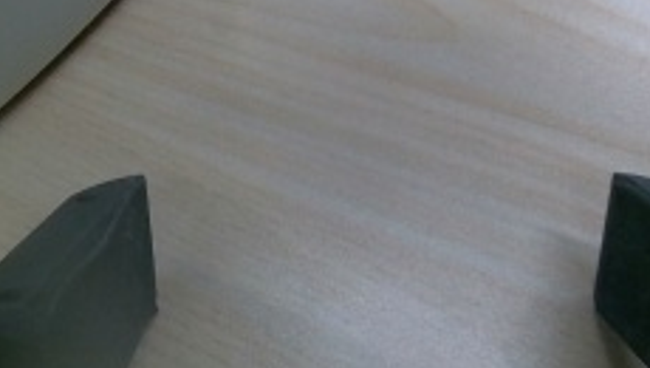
<question>Guess how far point (x=216, y=60) is from the lens. Report lengths in cm. Just the number.</question>
<answer>13.7</answer>
<question>Which one is farther, camera-wise: point (x=74, y=227) or point (x=535, y=18)?</question>
<answer>point (x=535, y=18)</answer>
<question>Tell me how far it is between point (x=216, y=60) and point (x=566, y=270). Report lengths in cm. Just the number.</question>
<answer>8.5</answer>
<question>Checking: how far is point (x=566, y=270) from my camera right now? Report lengths in cm. Just the number.</question>
<answer>11.4</answer>
